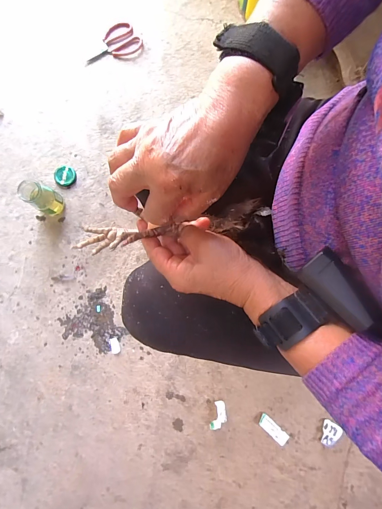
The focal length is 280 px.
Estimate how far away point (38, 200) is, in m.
0.65
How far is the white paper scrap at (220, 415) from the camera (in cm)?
68.8
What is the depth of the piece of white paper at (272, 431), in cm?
70.7
